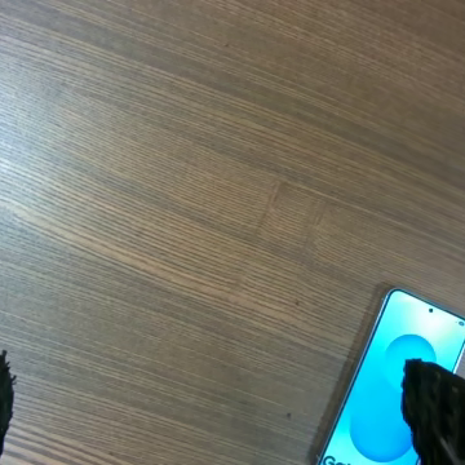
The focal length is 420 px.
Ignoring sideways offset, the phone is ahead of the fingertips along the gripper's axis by 172 mm.
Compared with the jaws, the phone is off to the right.
